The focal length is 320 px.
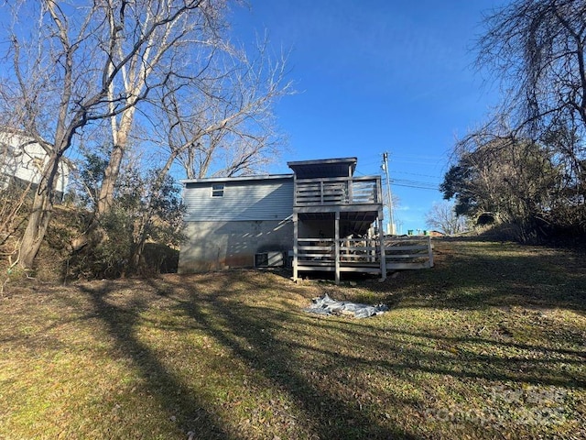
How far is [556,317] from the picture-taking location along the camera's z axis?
5422 mm

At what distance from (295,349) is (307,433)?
6.49ft

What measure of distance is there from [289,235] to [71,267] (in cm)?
863

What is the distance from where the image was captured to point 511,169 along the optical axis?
12430 mm

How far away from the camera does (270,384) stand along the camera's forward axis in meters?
3.74

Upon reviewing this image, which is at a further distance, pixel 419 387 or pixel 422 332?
pixel 422 332

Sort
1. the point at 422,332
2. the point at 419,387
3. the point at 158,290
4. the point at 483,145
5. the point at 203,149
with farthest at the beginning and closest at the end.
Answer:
the point at 203,149, the point at 158,290, the point at 483,145, the point at 422,332, the point at 419,387

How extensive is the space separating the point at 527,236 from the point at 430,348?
461 inches

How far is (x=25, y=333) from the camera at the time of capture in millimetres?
5172

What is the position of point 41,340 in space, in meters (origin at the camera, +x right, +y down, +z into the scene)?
(-3.89, 1.86, 4.87)

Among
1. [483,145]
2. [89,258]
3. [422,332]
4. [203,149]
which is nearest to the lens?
[422,332]

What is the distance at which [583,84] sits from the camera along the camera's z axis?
5.99 meters

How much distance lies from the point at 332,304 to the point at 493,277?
4384 mm

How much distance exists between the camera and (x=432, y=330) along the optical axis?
554 centimetres

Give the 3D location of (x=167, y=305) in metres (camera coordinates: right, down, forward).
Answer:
(-2.98, 2.03, 7.46)

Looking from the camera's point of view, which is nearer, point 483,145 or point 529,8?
point 529,8

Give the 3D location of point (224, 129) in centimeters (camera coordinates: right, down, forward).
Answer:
(-387, -512, 1788)

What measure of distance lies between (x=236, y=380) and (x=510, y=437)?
2775 millimetres

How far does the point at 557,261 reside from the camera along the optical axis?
9172 millimetres

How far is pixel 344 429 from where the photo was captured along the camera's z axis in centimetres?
288

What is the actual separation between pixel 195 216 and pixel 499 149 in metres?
13.0

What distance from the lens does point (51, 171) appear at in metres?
10.2

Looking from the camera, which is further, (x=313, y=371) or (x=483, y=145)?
(x=483, y=145)
